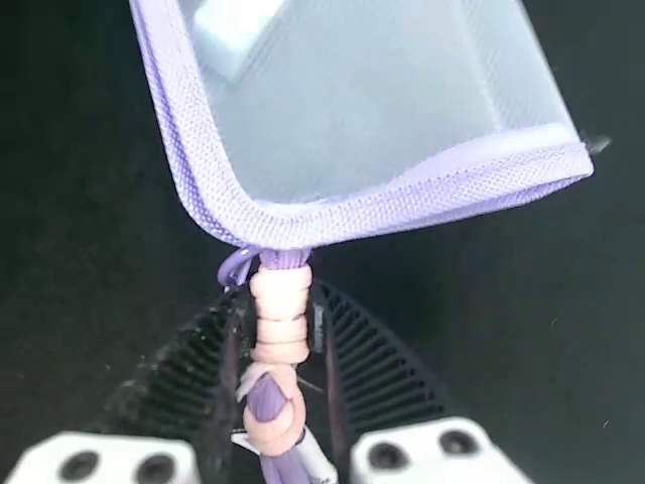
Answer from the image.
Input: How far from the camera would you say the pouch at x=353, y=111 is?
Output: 8.2 inches
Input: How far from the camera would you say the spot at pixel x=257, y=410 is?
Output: 4.8 inches
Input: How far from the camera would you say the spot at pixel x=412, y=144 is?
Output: 8.5 inches
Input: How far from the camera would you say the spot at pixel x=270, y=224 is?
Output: 4.4 inches
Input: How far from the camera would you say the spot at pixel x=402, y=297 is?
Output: 9.6 inches
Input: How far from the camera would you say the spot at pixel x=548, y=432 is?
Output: 11.4 inches
